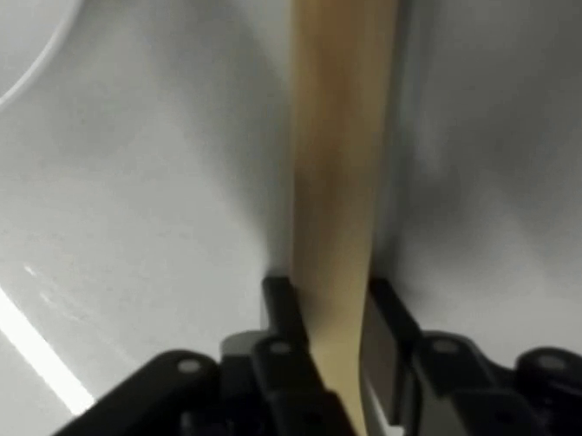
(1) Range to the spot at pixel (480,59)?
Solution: About 152 millimetres.
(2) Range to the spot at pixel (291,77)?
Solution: About 145 millimetres.
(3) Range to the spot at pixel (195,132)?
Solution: About 149 millimetres.
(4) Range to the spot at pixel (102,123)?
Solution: About 146 millimetres.
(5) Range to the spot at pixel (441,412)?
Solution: About 111 millimetres.
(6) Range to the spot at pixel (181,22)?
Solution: About 140 millimetres.
